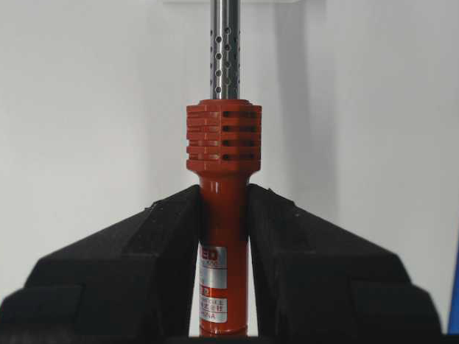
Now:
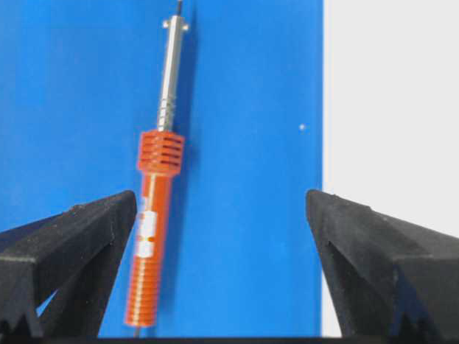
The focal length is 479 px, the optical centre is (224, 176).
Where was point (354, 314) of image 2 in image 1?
on the gripper
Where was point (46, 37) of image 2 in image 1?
out of view
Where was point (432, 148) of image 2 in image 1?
out of view
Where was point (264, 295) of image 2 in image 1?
out of view
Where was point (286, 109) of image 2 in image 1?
out of view
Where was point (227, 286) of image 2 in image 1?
out of view
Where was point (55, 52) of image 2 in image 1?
out of view
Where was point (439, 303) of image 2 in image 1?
on the gripper
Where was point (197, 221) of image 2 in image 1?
out of view
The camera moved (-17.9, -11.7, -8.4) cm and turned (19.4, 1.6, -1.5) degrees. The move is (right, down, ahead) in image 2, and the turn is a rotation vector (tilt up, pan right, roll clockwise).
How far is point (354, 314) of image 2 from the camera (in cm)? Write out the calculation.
Match in image 1: it moves with the camera, so can't triangulate
Depth ≈ 12.4 cm
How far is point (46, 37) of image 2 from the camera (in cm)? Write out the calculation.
Match in image 1: out of view, so can't triangulate
Depth ≈ 28.1 cm
